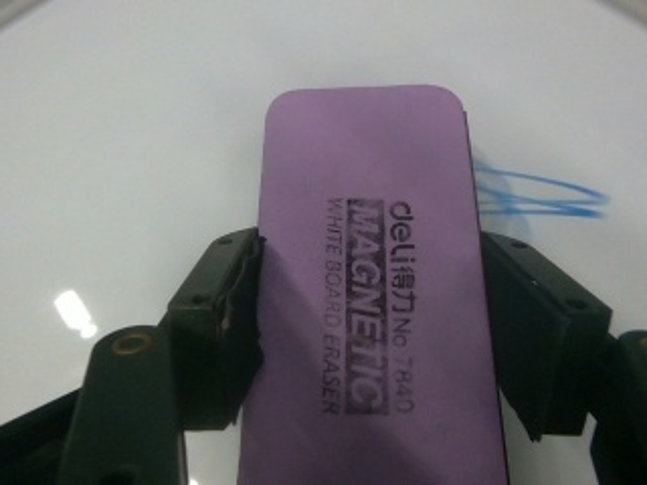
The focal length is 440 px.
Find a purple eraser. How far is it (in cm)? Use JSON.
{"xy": [373, 405], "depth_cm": 7.8}
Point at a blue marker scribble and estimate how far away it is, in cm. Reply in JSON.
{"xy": [583, 201], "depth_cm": 12.8}
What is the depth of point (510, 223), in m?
0.13
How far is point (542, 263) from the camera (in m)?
0.08
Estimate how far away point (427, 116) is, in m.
0.10
